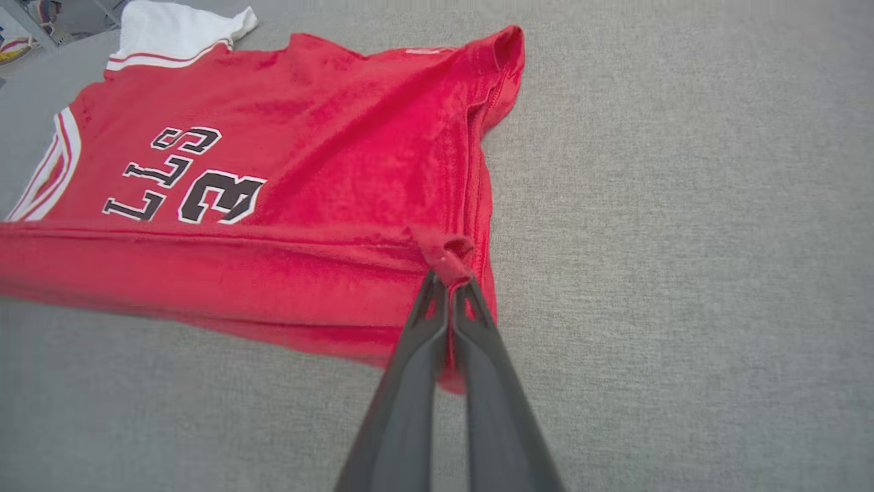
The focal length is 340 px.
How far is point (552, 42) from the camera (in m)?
0.247
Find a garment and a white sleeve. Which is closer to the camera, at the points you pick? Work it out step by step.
Garment: pixel (256, 190), depth ≈ 22.9 cm
White sleeve: pixel (171, 31), depth ≈ 32.0 cm
Compare the depths: 22.9 < 32.0
Answer: garment
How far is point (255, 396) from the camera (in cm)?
18.8
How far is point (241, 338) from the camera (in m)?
0.199
